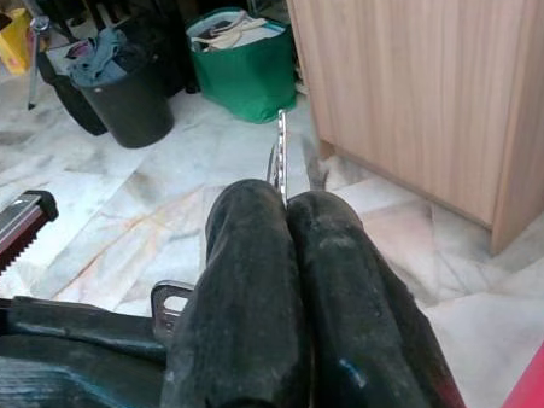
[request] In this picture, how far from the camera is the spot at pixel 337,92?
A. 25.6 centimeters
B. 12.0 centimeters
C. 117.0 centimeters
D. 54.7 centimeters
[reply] C.
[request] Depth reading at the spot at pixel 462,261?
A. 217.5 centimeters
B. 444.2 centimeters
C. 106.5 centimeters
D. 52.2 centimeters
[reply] C.
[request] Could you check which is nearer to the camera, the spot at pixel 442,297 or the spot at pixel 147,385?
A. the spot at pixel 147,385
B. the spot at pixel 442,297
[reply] A.
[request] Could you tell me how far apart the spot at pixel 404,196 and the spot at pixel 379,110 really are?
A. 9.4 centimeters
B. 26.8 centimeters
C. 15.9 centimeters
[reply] B.
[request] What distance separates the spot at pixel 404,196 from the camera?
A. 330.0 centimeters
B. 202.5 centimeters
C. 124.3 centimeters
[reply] C.
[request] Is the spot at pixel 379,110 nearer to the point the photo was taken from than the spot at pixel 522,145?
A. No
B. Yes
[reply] A.
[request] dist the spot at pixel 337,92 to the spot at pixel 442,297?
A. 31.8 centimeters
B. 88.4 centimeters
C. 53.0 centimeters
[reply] C.
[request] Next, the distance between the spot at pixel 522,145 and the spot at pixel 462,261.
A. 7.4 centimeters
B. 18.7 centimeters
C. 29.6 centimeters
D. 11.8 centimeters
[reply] C.
